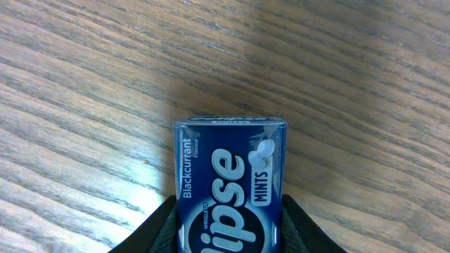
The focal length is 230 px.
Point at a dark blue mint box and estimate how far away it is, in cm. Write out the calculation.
Location: (230, 147)
Opposite edges: (176, 184), (282, 184)
Size in pixels = 282 − 176 = 106 px
Real size ≈ 3.5 cm
Distance from the camera = focal length × real size / size in pixels = 230 × 3.5 / 106 = 7.6 cm
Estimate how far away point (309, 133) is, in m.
0.099
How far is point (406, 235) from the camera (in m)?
0.104
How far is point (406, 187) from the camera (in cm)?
10.1
